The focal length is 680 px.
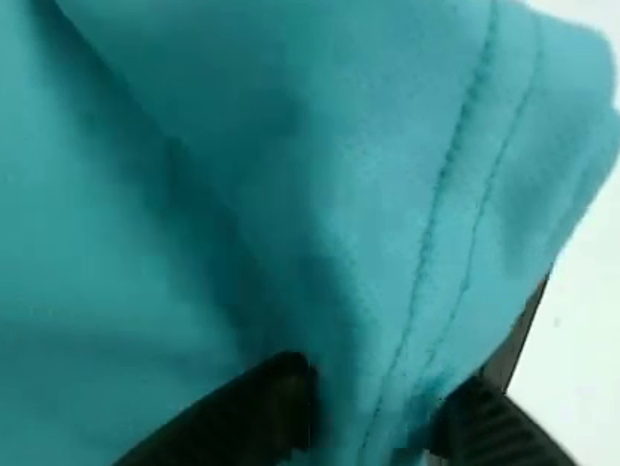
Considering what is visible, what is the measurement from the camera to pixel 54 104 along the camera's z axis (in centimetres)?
17.9

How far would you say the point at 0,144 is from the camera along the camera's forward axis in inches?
6.90

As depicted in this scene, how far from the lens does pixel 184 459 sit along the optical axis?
100mm

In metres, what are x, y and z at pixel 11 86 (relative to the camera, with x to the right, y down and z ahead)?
(-0.076, -0.037, 0.178)

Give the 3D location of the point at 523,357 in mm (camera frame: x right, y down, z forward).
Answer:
(80, 47, 252)

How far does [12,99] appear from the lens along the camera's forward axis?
0.177m

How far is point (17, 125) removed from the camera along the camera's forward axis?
6.95 inches

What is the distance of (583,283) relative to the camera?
0.256 meters

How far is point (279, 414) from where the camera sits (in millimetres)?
119

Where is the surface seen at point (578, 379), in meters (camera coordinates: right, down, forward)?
(0.103, 0.056, 0.257)

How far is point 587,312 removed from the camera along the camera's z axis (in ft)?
0.842

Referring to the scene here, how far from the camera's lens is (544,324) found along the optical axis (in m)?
0.253
